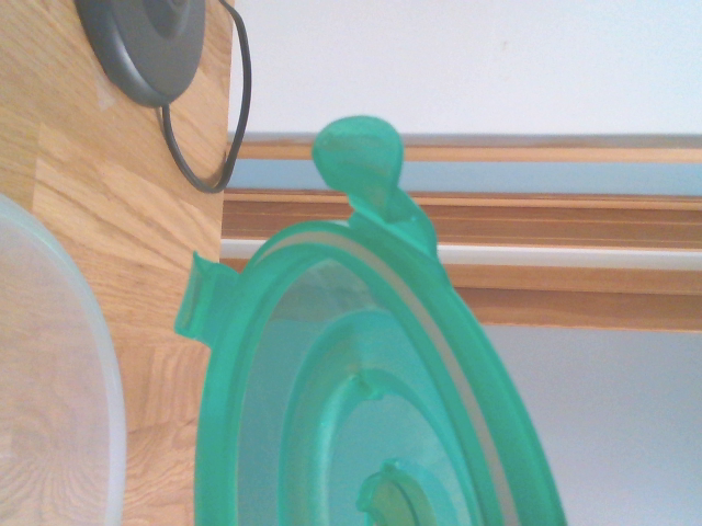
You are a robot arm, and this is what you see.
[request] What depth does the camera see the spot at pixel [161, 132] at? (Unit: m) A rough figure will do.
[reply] around 0.41 m
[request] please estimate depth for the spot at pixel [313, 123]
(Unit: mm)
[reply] around 782 mm
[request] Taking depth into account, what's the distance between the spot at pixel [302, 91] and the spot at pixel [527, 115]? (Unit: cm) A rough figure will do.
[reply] around 25 cm
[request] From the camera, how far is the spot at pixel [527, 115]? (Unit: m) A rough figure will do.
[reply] around 0.74 m
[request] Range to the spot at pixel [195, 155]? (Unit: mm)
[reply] around 469 mm
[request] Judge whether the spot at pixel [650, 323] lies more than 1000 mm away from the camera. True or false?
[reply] true
